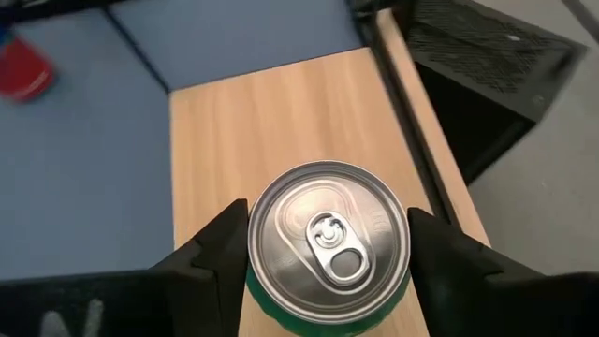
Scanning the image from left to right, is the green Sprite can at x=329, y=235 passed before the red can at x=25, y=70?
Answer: no
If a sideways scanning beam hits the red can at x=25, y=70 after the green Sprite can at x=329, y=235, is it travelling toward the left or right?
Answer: left
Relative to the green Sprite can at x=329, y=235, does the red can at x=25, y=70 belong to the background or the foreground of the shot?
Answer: the background
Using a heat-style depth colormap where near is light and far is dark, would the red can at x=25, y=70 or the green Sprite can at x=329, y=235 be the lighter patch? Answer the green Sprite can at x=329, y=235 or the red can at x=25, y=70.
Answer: the green Sprite can
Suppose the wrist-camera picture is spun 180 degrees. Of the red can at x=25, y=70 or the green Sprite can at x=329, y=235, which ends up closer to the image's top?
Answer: the green Sprite can
